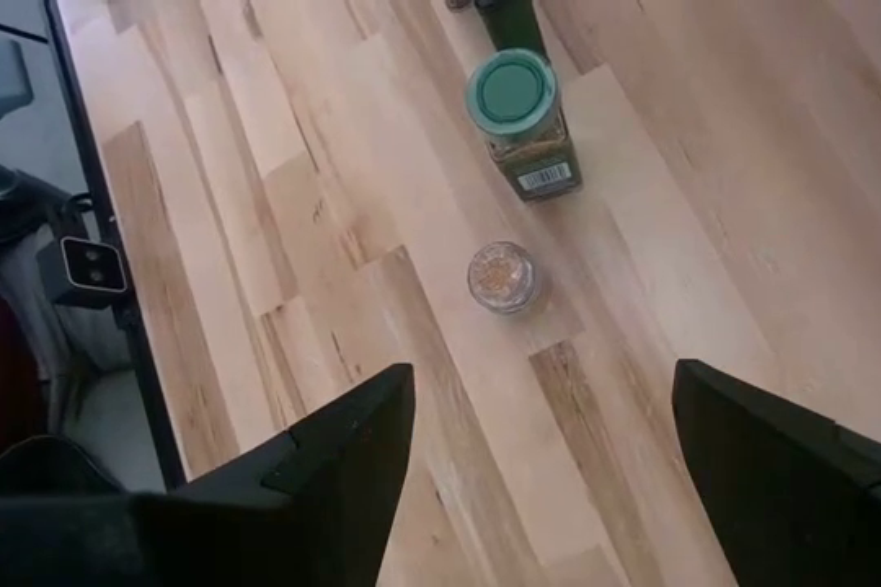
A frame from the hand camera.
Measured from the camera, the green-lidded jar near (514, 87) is 254mm away.
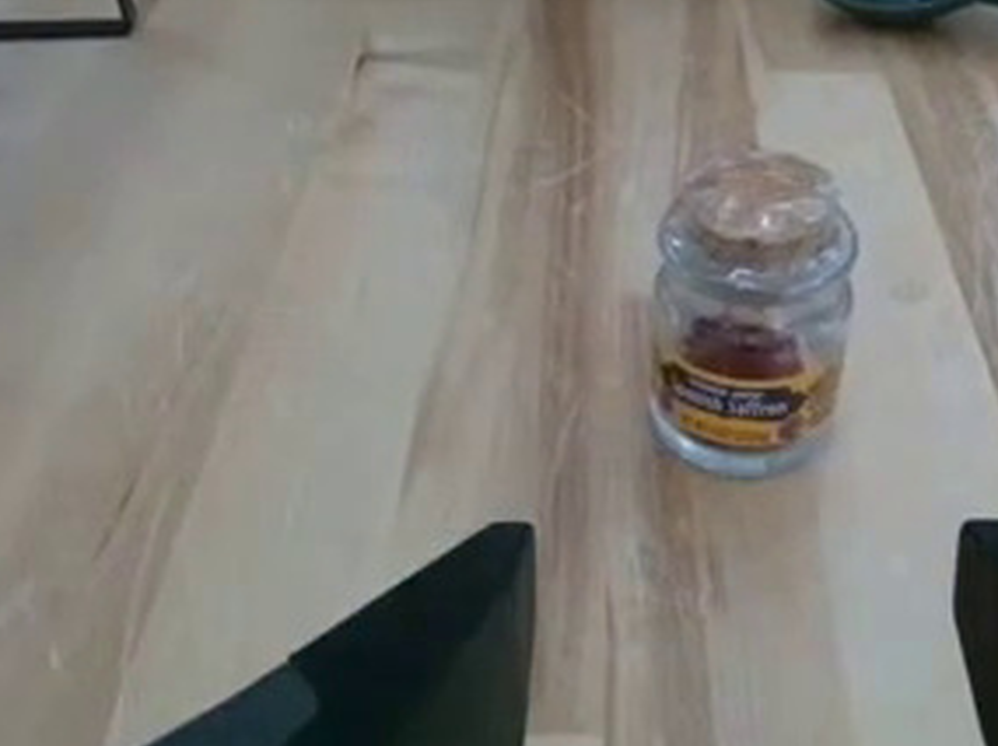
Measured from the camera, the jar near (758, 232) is 215mm away.
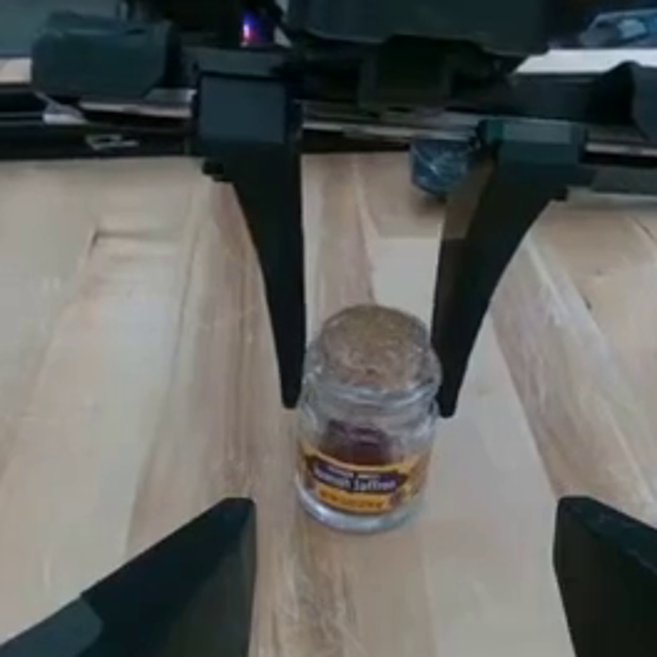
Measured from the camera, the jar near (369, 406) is 216mm away.
